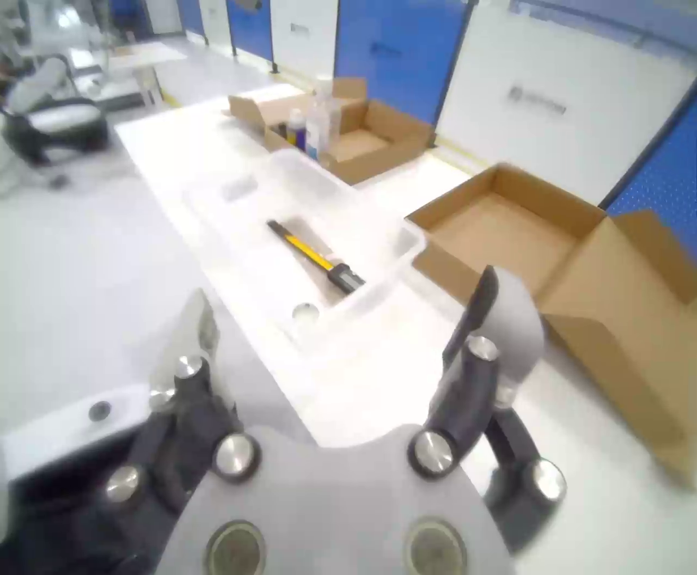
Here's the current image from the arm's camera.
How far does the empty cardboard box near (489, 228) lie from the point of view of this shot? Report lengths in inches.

Roughly 19.1 inches.

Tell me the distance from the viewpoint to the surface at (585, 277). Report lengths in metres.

The camera is 0.338 metres from the surface at (585, 277).

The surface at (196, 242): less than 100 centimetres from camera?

Yes.

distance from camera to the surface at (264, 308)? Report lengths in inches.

It's 14.4 inches away.

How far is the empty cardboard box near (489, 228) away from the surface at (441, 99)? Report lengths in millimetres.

The distance is about 2446 millimetres.

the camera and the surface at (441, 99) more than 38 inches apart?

Yes.

